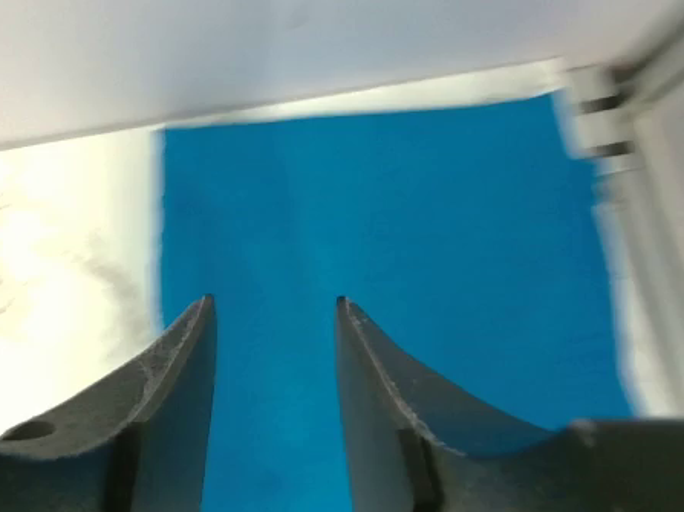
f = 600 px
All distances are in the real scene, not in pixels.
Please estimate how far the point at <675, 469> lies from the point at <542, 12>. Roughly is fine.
roughly 0.31 m
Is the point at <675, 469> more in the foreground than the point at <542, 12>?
yes
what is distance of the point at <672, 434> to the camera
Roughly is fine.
roughly 0.04 m
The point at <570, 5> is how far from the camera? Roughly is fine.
roughly 0.30 m
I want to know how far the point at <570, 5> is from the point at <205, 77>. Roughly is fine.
roughly 0.19 m
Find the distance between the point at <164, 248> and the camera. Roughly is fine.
roughly 0.31 m
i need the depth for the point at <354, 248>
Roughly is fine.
roughly 0.32 m
